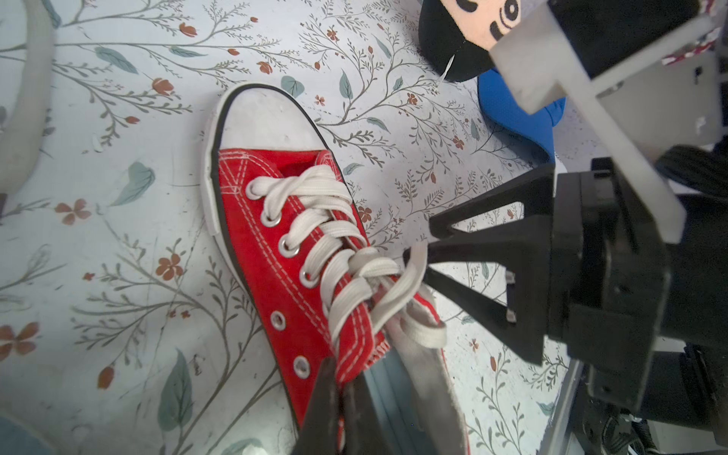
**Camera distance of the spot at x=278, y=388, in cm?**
~13.5 centimeters

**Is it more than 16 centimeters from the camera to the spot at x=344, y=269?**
No

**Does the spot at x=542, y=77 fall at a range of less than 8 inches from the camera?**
Yes

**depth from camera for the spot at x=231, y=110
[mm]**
~154 millimeters

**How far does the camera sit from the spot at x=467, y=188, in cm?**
~28.9 centimeters

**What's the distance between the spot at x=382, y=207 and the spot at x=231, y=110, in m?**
~0.127 meters

